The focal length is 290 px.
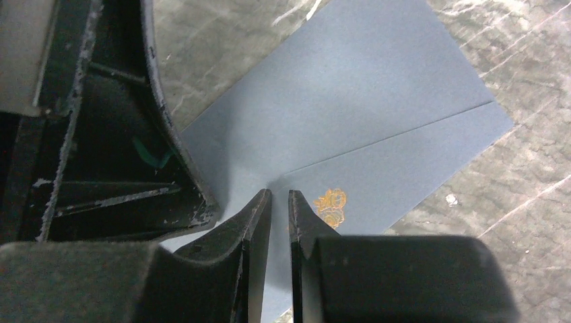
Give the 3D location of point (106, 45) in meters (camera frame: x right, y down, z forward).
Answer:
(-0.046, -0.029, 0.073)

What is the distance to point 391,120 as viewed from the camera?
0.15 m

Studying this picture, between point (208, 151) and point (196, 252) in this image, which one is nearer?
point (196, 252)

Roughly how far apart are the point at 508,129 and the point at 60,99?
7.46 inches

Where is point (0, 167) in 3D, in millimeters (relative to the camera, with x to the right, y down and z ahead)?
(-63, 2, 63)

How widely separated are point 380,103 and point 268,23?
0.228 ft

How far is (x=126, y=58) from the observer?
3.04 inches

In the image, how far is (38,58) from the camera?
54mm

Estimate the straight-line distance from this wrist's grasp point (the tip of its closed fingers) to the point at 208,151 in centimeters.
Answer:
4.4

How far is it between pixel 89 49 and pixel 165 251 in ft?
0.18

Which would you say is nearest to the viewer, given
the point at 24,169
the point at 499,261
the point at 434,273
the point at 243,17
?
the point at 434,273

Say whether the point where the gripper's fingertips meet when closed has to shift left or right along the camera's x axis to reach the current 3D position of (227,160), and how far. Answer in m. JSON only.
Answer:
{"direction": "left", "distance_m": 0.027}

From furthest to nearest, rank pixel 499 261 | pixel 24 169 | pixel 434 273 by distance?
pixel 499 261, pixel 24 169, pixel 434 273

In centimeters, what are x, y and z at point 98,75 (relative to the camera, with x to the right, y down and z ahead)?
(-5.1, -2.2, 7.6)

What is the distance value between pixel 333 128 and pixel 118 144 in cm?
9.8

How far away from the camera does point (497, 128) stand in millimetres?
155

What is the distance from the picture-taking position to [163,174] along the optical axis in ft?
0.36

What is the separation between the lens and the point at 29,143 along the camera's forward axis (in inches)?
2.50

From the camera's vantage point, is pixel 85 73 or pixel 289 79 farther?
pixel 289 79

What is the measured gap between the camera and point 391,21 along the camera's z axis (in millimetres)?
145

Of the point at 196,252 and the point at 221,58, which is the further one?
the point at 221,58

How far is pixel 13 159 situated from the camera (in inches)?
2.46

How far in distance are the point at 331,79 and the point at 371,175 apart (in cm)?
5.4

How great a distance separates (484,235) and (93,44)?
0.19m

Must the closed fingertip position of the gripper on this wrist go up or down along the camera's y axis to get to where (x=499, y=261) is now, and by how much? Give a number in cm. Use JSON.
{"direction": "down", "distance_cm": 3.9}

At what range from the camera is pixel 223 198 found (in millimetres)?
154

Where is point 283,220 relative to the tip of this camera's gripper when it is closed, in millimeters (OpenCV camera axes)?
(2, 13, 7)
